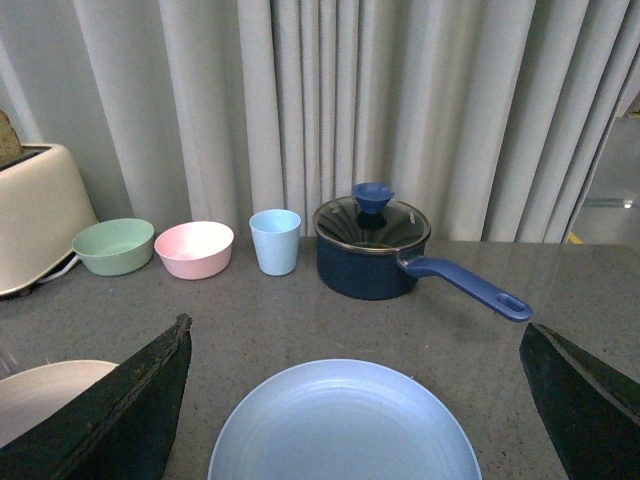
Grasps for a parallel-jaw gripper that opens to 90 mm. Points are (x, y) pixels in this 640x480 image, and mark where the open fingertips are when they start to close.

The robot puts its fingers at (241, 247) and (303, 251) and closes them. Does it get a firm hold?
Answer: Yes

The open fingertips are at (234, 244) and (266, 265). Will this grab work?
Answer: No

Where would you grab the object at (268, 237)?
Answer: [[251, 251], [305, 247]]

